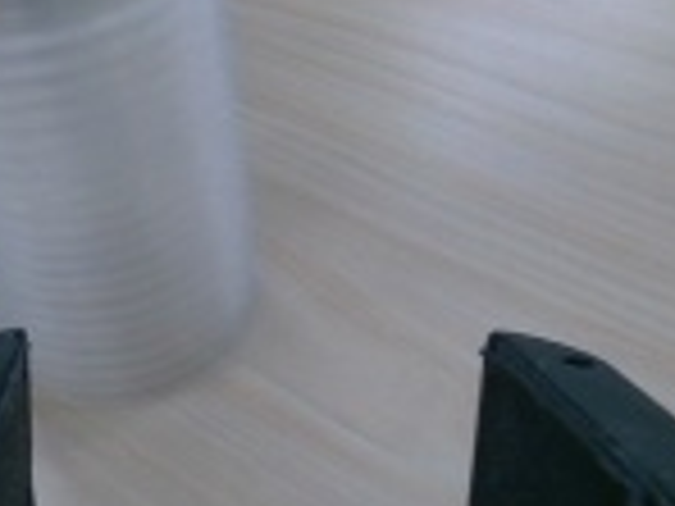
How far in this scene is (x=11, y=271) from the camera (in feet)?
0.697

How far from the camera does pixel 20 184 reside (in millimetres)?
194

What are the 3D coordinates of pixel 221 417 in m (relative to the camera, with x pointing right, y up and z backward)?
(-0.027, -0.038, -0.229)

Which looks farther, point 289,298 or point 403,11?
point 403,11

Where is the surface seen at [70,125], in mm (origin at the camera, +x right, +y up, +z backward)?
(-51, 24, -186)

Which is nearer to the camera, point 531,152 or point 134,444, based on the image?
point 134,444

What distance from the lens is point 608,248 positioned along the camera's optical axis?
0.269 metres

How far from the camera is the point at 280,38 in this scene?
355 mm

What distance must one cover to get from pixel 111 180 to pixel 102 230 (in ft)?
0.039

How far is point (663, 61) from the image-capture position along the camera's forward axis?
0.332 metres

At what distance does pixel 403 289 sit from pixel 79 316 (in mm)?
85

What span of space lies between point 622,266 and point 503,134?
62mm

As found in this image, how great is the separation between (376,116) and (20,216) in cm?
14.4

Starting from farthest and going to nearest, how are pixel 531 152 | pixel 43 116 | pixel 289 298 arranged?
pixel 531 152, pixel 289 298, pixel 43 116

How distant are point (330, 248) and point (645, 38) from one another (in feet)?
0.448

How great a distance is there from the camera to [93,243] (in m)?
0.204

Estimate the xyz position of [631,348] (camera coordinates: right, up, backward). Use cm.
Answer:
(6.6, -2.3, -24.2)

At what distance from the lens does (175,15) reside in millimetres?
185

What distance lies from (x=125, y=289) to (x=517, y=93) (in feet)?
0.516

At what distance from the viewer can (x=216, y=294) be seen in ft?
0.756

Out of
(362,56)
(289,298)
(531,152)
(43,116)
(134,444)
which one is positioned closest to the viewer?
(43,116)

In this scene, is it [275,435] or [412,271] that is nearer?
[275,435]

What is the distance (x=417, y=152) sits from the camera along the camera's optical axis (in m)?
0.302
